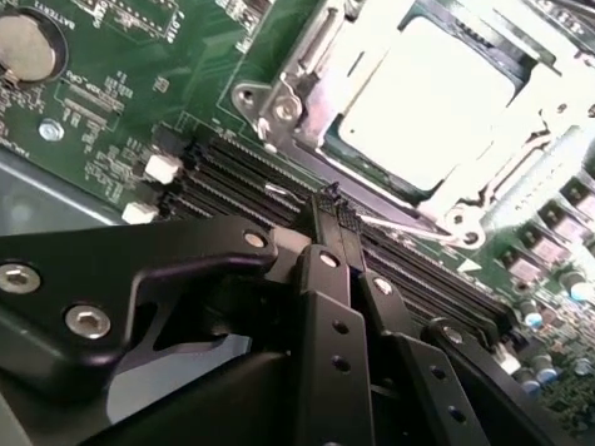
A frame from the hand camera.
**Question:** Ignoring the half of the frame that the thin bright lever is in, which half remains to look at, left or right?
**Answer:** left

**Question:** If a waterline drawn on the image rose steadily from its bottom edge, which of the chip at (441, 87) or the thin bright lever would it reach last?
**Answer:** the chip

**Question:** Suppose a robot must pull the thin bright lever, not push it, so it lines up with the image centre. Which side of the thin bright lever should the gripper hold, left or right?
**Answer:** left

**Question:** Should a rope on the chip at (441, 87) be pulled rightwards to centre it in the frame?
**Answer:** no

